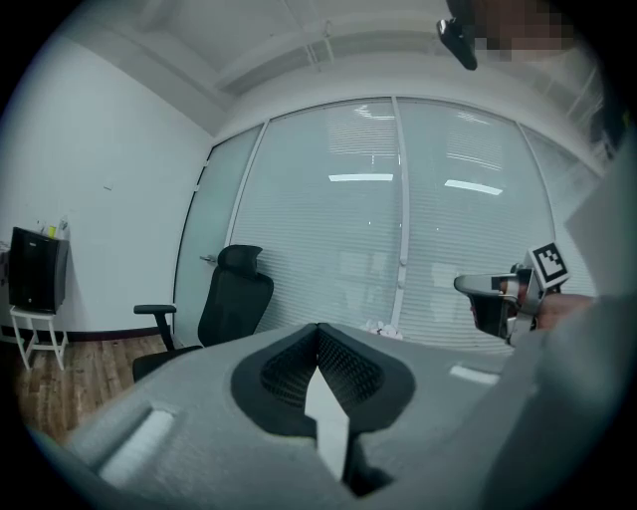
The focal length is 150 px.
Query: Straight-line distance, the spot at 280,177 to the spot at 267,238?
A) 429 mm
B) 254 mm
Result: A
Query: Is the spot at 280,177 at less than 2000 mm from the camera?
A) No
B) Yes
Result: B
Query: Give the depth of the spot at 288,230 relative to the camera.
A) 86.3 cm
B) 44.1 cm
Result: A
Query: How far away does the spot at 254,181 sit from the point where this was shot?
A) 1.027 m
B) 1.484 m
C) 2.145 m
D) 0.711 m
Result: A
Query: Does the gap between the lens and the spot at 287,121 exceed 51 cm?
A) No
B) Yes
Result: B
